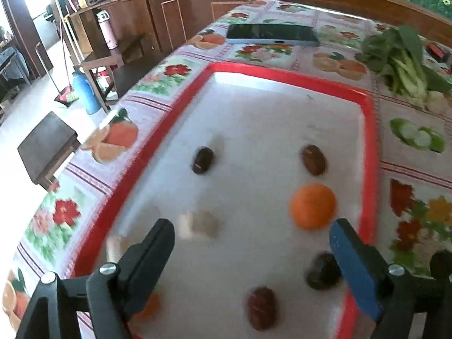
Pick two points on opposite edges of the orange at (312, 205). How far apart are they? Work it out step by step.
True size ≈ 3.6 cm
Edges: (302, 228), (323, 185)
Size in the image = √((323 - 302)² + (228 - 185)²) = 48 px
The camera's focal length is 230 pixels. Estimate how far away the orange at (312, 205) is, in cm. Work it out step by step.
Distance from the camera = focal length · true size / size in the image = 230 · 3.6 / 48 = 17.2 cm
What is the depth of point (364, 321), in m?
0.130
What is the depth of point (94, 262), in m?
0.152
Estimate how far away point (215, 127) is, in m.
0.247
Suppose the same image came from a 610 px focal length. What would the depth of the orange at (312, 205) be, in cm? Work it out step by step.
Distance from the camera = focal length · true size / size in the image = 610 · 3.6 / 48 = 45.8 cm
